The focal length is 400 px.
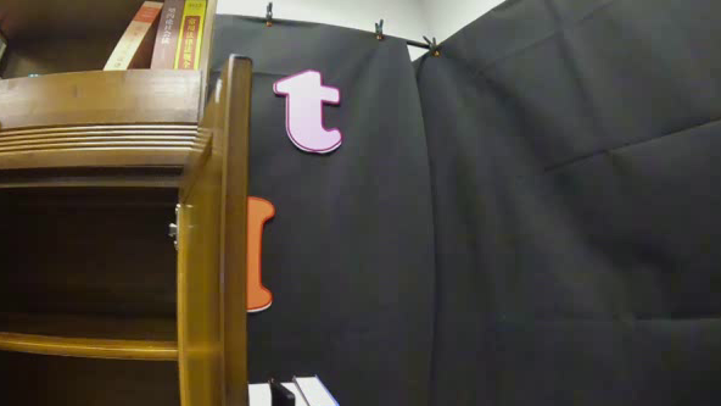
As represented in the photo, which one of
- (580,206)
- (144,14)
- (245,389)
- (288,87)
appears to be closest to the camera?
(245,389)

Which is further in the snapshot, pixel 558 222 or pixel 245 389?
pixel 558 222

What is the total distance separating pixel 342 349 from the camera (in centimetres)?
93.4

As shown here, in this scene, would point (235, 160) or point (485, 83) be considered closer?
point (235, 160)

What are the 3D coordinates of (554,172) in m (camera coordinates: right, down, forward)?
(0.466, -0.094, 0.846)

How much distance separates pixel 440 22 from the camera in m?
2.096

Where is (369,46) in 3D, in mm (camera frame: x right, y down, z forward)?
(60, -613, 1265)

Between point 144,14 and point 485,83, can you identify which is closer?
point 144,14

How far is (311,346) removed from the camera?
0.906 m

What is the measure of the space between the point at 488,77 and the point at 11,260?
1.357m

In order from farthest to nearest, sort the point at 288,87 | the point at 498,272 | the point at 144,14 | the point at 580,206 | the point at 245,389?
the point at 288,87, the point at 498,272, the point at 580,206, the point at 144,14, the point at 245,389

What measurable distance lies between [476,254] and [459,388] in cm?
40.9

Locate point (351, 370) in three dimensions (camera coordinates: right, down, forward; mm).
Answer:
(-6, 486, 929)

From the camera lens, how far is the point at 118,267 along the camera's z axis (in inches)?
26.47

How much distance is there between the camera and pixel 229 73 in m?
0.170

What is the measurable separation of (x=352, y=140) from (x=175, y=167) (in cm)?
72.8

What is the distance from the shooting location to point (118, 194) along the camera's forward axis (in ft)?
1.532

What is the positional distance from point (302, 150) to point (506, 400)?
896mm

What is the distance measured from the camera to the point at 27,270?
0.596 m

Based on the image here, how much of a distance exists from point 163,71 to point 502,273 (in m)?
0.868

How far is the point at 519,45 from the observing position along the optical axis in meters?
0.965

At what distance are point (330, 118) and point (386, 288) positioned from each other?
55.5 centimetres

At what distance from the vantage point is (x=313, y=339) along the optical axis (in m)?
0.913
